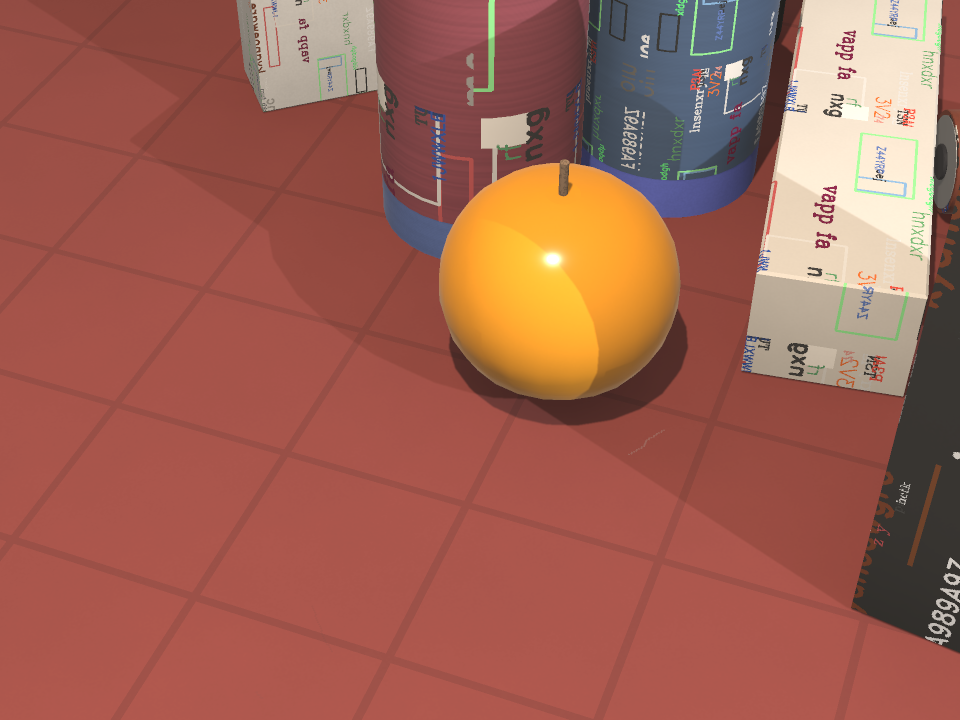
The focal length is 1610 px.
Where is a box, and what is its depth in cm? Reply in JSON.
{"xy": [851, 199], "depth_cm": 46.2}
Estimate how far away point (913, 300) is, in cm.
43.3
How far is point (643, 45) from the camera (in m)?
0.48
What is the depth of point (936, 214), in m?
0.52
